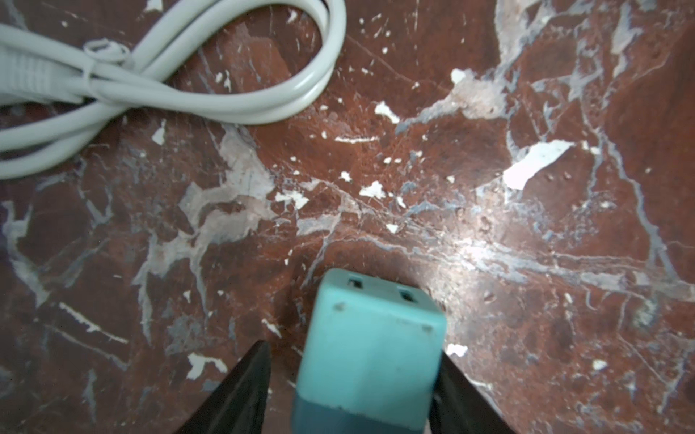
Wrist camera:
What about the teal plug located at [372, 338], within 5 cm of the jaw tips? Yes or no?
Yes.
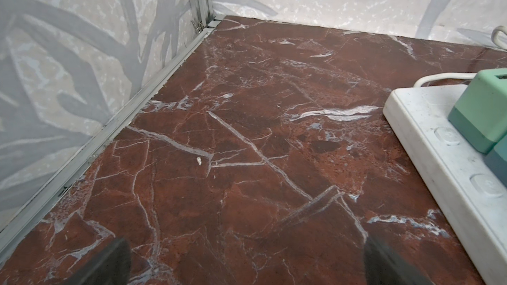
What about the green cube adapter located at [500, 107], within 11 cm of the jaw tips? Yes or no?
No.
